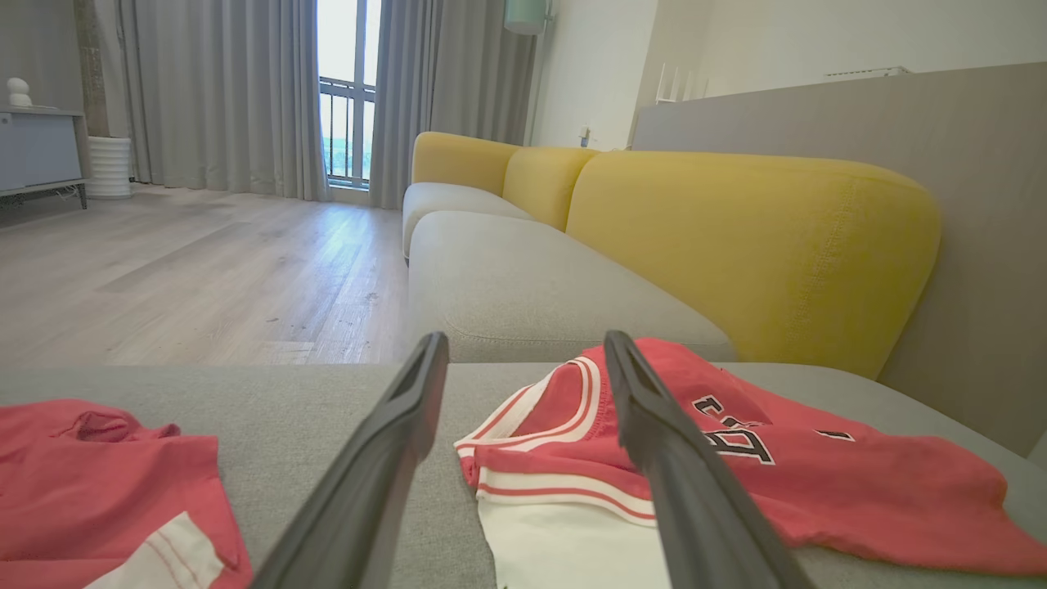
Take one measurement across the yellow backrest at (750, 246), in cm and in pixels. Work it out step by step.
Physical size ≈ 40.8 cm
Endpoints: (736, 349), (763, 156)
Size in the image = √((763 - 736)² + (349 - 156)²) = 195 px
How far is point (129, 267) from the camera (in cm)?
140.0
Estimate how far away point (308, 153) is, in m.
3.08
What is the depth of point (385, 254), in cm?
208.8
